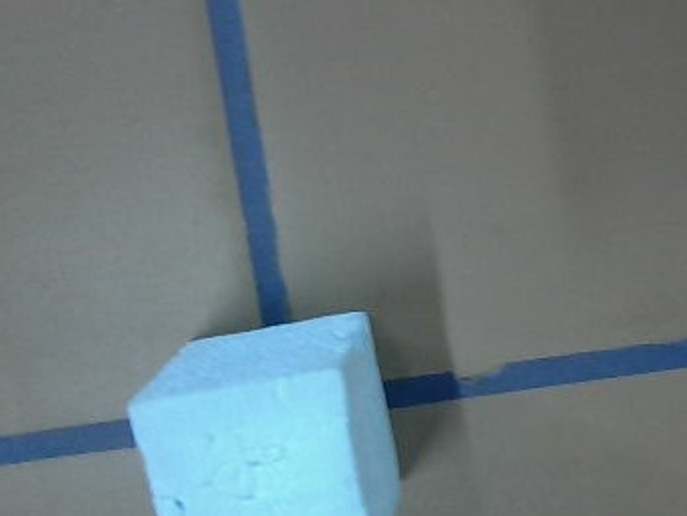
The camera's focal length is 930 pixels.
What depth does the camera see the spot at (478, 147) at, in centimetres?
28.5
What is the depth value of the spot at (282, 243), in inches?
11.8
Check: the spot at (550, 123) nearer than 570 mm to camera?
yes
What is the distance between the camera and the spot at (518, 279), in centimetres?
29.1
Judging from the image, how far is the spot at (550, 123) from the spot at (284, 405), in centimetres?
11.8
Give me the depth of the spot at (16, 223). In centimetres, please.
31.0
